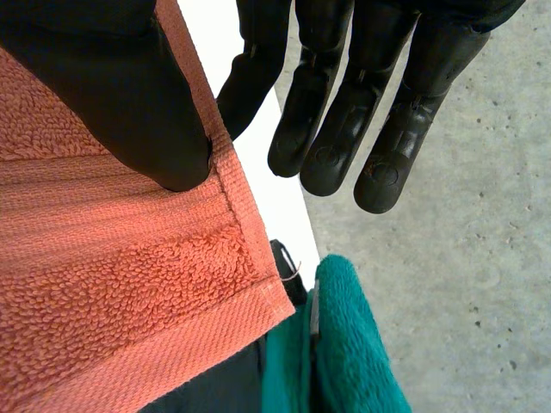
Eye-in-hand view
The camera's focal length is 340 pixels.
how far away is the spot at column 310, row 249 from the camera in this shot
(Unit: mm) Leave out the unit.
519
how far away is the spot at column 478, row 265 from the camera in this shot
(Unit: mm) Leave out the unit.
479
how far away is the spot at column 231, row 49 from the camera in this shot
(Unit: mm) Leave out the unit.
396
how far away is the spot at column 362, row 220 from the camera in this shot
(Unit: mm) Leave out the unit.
523
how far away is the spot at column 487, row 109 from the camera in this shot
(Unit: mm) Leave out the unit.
441
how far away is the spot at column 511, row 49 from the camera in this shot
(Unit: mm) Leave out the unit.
421
